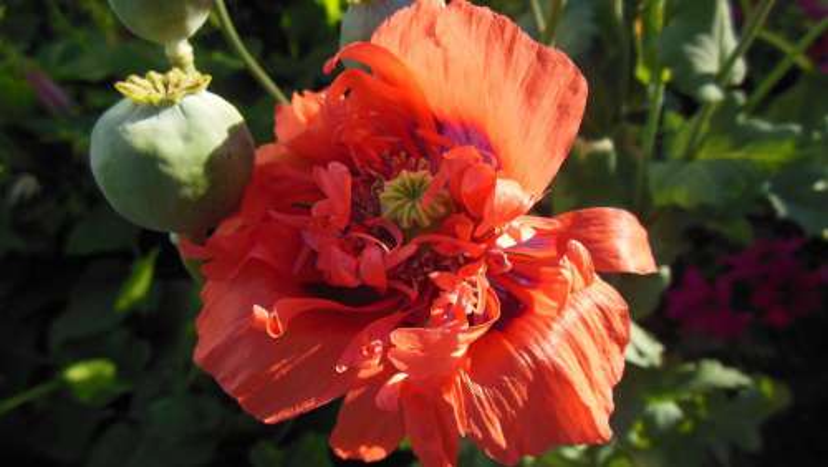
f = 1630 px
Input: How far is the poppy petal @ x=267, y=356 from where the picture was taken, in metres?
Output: Estimated at 0.385 m.
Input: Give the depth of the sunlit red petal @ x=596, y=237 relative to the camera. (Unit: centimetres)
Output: 38.1 cm from the camera.
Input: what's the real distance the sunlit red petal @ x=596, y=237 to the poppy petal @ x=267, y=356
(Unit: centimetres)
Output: Estimated: 8.3 cm.
